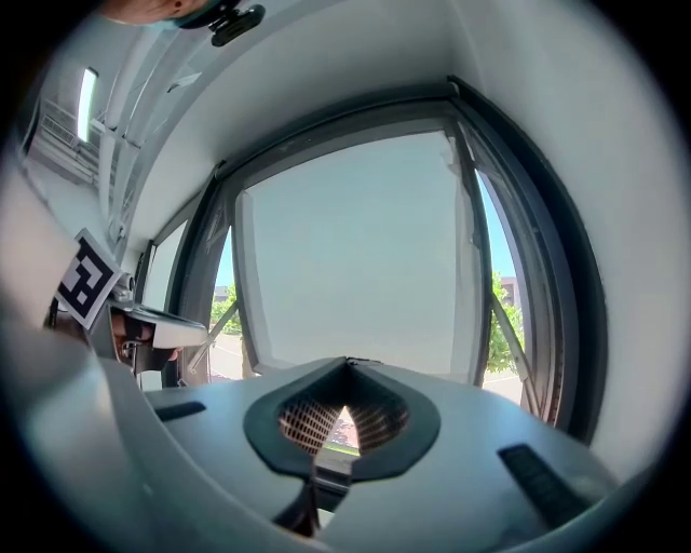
the screen at (x=356, y=254) depth: 44.6 cm
true distance the screen at (x=356, y=254) to the spot at (x=218, y=310): 55.3 cm
Distance (the spot at (x=388, y=160), the spot at (x=412, y=248)): 26.5 cm
the spot at (x=218, y=310) distance from lens: 52.0 cm
the spot at (x=309, y=313) depth estimate: 50.4 cm
